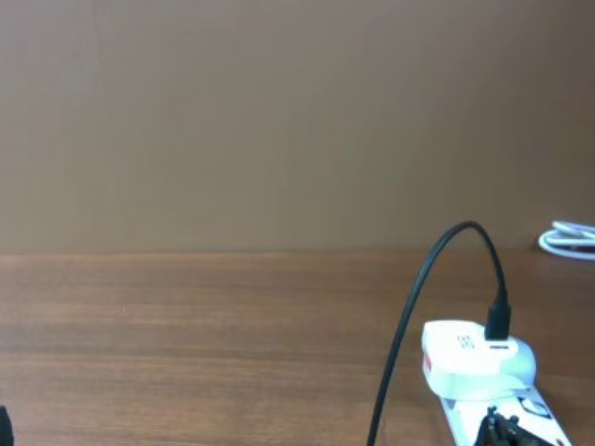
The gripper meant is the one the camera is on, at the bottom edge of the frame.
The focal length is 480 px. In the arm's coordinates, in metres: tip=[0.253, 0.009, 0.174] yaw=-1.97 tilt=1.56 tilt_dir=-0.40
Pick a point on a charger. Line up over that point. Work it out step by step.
Charger: at (459, 364)
Where the gripper would land: below the image
Error right in the image ≈ 0.140 m
Error up in the image ≈ 0.194 m
Image right, in the arm's axes = (cos(yaw), sin(yaw)) = (cos(-1.97), sin(-1.97)) = (-0.389, -0.921)
Image up, in the arm's axes = (-sin(yaw), cos(yaw)) = (0.921, -0.389)
Move = error right × image right + error up × image up = 0.140 × (-0.389, -0.921) + 0.194 × (0.921, -0.389) = (0.124, -0.204) m
New position = tip + move = (0.253, 0.009) + (0.124, -0.204) = (0.377, -0.195) m
Distance to move = √(0.124² + (-0.204)²) = 0.239 m
Already lined up (within 0.02 m)? 0.239 ≥ 0.02, so no
